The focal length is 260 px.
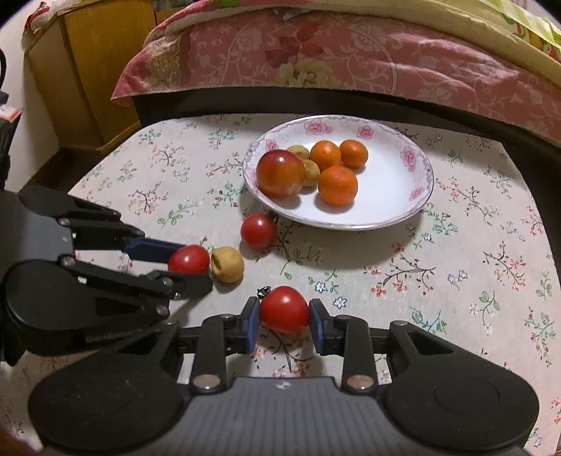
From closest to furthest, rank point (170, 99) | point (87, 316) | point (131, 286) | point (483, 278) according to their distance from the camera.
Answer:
point (87, 316) → point (131, 286) → point (483, 278) → point (170, 99)

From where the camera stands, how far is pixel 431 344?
0.07 meters

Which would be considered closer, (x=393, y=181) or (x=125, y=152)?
(x=393, y=181)

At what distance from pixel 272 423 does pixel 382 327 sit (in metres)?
0.14

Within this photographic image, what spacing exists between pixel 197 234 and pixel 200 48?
315mm

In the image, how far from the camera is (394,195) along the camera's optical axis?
23.0 cm

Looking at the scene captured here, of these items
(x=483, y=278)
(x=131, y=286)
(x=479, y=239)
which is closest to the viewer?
(x=131, y=286)

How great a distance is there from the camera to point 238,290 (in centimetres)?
19.2

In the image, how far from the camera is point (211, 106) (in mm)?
372

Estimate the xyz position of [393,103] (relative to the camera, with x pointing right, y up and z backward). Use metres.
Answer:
(0.139, 0.177, -0.278)

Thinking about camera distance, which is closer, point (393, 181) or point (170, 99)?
point (393, 181)

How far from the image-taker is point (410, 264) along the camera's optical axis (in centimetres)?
19.4

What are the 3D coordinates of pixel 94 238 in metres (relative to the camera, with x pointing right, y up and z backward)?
(-0.127, 0.002, -0.141)

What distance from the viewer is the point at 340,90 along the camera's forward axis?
29.2 cm

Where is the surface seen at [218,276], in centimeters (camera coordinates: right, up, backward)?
(-4.8, -2.5, -18.5)

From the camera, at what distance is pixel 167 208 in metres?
0.25

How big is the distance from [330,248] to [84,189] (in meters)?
0.35

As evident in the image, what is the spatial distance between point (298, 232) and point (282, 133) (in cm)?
12.8

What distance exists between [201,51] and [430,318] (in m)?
0.46

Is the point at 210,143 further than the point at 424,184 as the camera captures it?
Yes

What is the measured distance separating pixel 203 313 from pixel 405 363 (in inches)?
5.99

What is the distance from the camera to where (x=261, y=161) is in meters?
0.22

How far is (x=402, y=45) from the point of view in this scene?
8.82 inches
